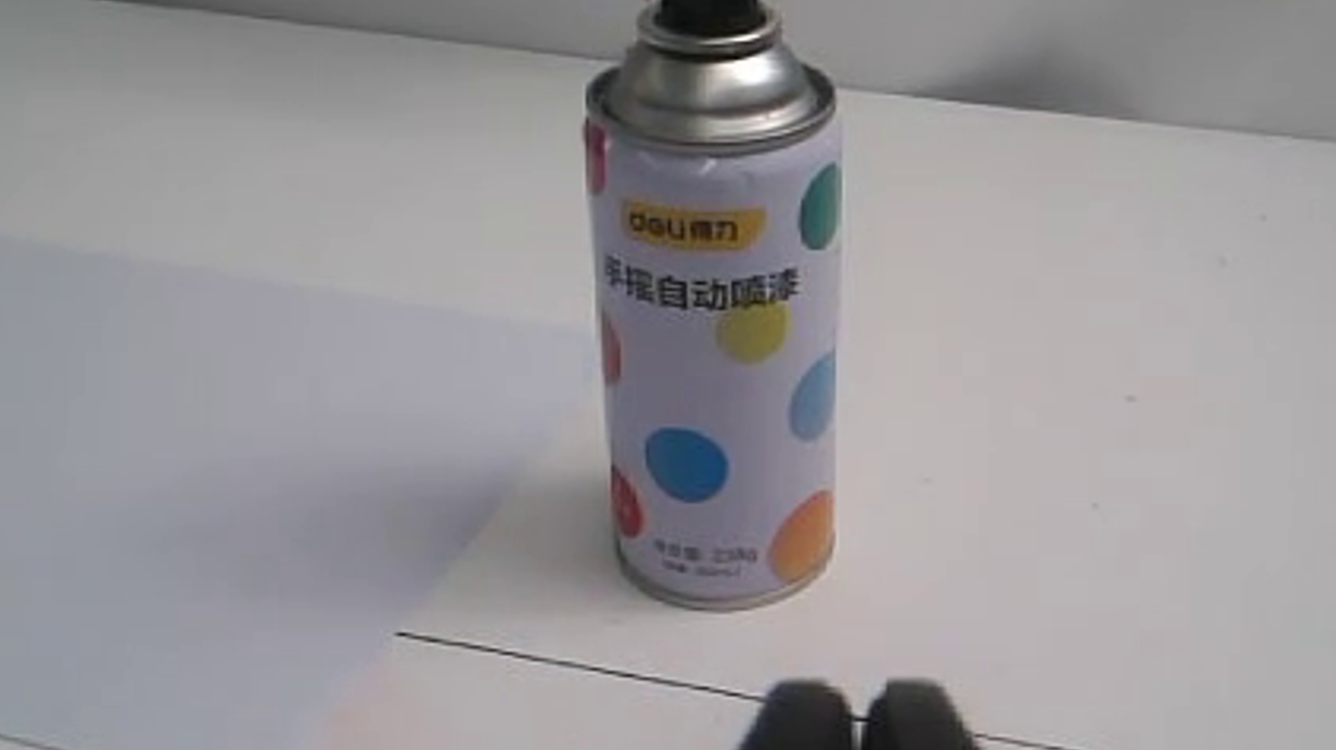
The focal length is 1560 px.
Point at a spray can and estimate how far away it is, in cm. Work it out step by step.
Pixel: (713, 327)
Opposite edges: (595, 279), (841, 263)
Size in pixels = sqrt((841 - 595)**2 + (279 - 263)**2) = 247 px
Physical size ~ 5.9 cm
Distance from the camera = focal length * physical size / size in pixels = 1560 * 5.9 / 247 = 37.3 cm
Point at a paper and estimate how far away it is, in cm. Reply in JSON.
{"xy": [125, 488], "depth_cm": 45.0}
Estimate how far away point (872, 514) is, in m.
0.447
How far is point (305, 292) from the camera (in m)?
0.547
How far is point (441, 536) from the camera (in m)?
0.433
